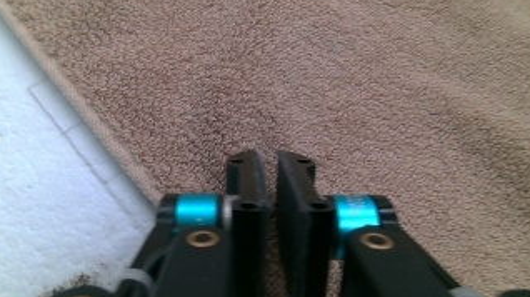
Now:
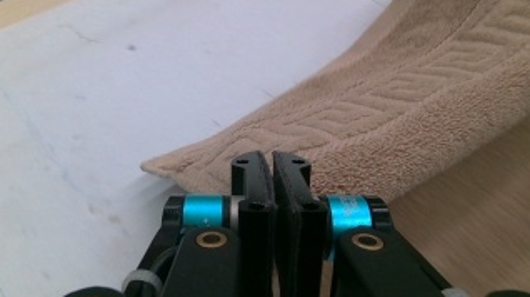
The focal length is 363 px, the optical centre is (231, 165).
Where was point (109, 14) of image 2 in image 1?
out of view
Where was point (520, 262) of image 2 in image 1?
[447, 82]
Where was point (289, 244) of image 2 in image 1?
on the gripper
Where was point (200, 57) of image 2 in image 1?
out of view
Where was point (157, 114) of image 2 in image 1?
out of view
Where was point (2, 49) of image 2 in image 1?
out of view
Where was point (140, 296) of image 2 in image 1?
on the gripper
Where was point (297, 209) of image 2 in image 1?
on the gripper
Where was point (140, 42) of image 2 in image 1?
out of view
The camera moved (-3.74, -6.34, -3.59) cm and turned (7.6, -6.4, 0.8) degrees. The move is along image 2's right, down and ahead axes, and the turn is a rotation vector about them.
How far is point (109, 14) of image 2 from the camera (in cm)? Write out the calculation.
Same point in image 1: out of view, so can't triangulate
Depth by eye: about 30.0 cm
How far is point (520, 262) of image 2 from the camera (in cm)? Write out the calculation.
Same point in image 1: (447, 82)
Lens distortion: small
With the camera's turn undone = (447, 82) rotated by (-7.6, 6.4, -0.8) degrees = (499, 124)
Parallax in y = 124 - 262 = -138 px
Pixels from centre = 124 - 165 = -41 px
Depth = (focal length * move down - pixels from centre * move ahead) / parallax = (363 * (-6.34) - (-41) * (-3.59)) / (-138) = (-2301.42 - 147.19) / (-138) = -2448.61 / (-138) = 17.7 cm
